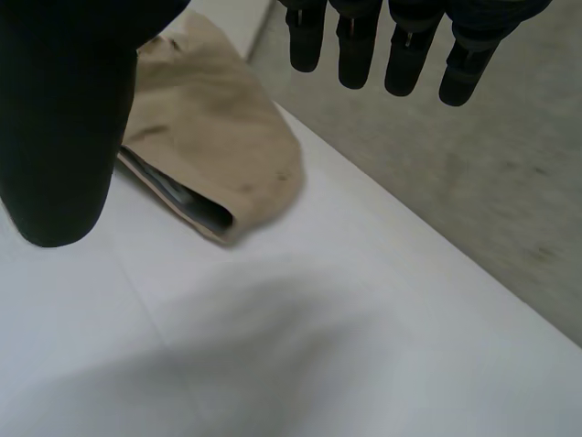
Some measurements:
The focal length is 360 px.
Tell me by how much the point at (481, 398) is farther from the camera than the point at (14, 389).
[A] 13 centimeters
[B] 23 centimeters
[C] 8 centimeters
A
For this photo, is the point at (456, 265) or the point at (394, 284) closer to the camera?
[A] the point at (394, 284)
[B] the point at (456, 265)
A
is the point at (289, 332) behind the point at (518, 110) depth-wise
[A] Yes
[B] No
B
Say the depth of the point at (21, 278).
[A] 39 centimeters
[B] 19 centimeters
B
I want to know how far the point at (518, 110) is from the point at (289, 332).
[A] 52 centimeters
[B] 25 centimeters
A
